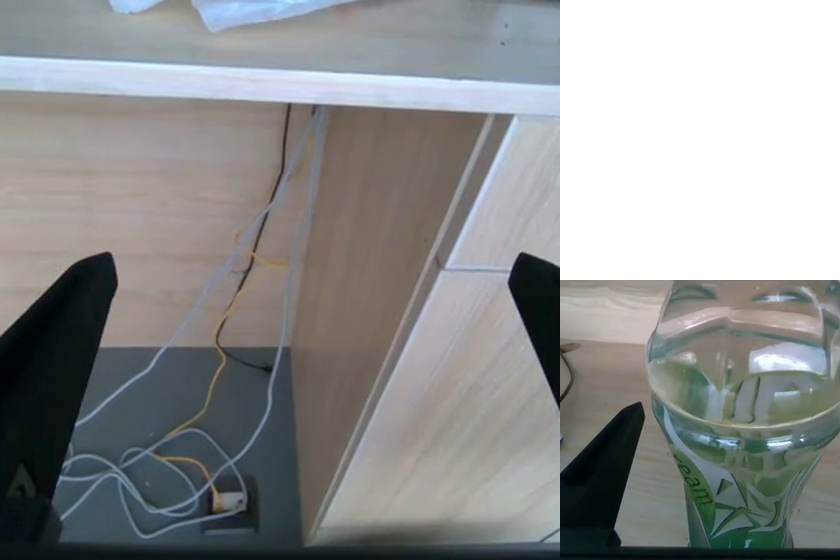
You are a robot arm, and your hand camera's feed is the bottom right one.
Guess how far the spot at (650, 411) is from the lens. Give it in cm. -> about 33.4 cm
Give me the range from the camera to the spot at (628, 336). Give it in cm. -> about 51.2 cm
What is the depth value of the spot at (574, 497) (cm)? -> about 7.3 cm
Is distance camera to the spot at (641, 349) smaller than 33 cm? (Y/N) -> N
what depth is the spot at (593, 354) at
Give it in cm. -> about 49.2 cm
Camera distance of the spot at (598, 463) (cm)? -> about 8.6 cm
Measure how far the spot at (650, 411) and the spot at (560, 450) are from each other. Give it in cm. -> about 10.8 cm
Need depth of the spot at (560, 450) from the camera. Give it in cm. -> about 29.8 cm
